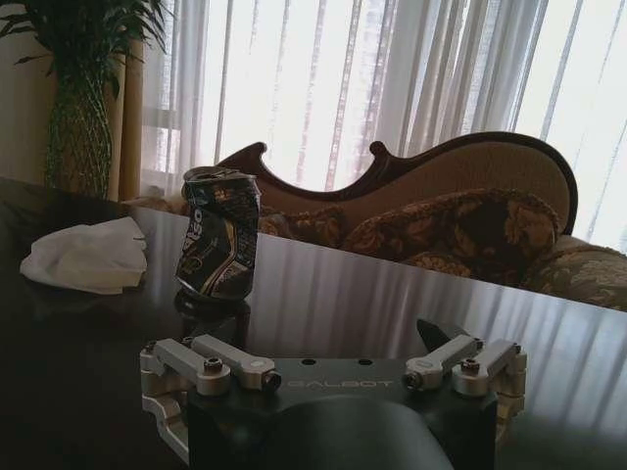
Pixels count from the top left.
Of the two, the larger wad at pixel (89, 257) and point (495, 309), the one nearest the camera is the larger wad at pixel (89, 257).
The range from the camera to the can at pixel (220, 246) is 0.29m.
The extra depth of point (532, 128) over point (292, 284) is 1.65m.
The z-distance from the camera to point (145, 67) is 2.54m.
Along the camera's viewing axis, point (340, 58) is 2.19m out.
